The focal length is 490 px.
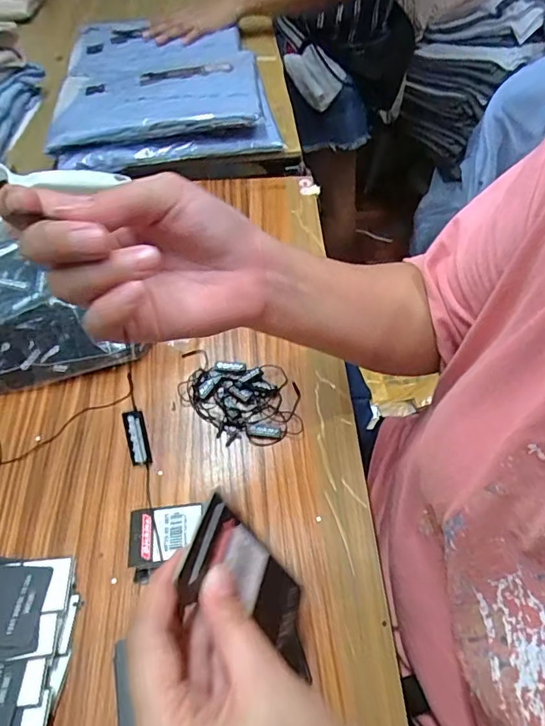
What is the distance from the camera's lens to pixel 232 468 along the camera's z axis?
38.4cm

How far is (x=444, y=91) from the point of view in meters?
1.380

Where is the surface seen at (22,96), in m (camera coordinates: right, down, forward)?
(-0.332, -0.354, 0.650)

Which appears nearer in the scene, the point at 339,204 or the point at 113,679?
the point at 113,679

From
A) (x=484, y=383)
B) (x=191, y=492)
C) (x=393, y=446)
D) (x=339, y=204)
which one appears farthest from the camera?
(x=339, y=204)

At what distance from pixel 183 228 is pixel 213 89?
0.463 m

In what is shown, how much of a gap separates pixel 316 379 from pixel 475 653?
9.01 inches

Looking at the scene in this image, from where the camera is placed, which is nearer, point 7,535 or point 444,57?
point 7,535

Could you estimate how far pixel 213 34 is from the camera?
73.7cm

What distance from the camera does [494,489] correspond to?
237 mm

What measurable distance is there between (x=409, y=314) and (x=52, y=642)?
0.315 meters

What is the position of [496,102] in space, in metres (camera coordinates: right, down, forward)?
(0.411, -0.479, 0.902)

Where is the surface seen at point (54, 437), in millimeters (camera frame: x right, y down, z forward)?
(-177, 61, 398)

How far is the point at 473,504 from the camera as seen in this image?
247 mm

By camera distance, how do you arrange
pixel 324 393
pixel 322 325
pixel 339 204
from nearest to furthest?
pixel 322 325 < pixel 324 393 < pixel 339 204

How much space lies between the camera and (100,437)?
399mm

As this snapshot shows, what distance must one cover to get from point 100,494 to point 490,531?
0.887ft

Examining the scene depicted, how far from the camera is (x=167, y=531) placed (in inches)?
13.11

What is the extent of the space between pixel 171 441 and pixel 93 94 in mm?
491

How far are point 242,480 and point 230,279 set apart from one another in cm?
19.1

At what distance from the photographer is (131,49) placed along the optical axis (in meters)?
0.732

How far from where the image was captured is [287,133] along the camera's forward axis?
620 millimetres
